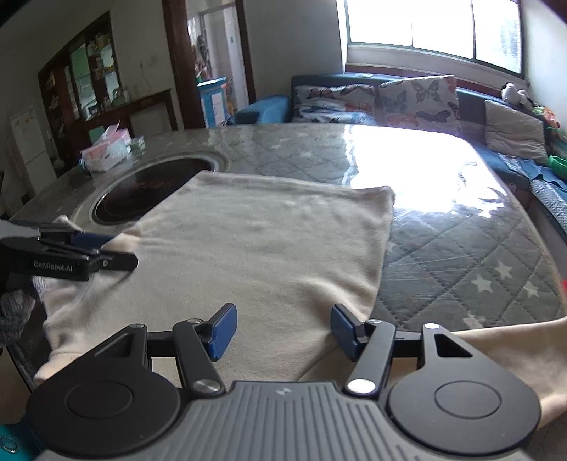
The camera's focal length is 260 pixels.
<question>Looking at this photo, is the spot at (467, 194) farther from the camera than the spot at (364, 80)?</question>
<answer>No</answer>
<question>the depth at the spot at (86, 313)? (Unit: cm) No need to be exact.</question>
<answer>19</answer>
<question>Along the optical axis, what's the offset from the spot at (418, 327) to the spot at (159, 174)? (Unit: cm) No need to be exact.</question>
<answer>28</answer>
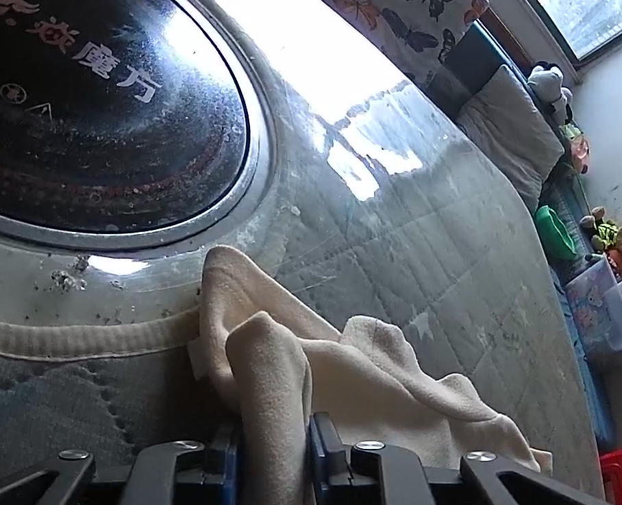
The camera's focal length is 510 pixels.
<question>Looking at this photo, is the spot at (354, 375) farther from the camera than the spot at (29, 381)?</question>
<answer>Yes</answer>
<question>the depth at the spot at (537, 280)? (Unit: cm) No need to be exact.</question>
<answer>56</answer>
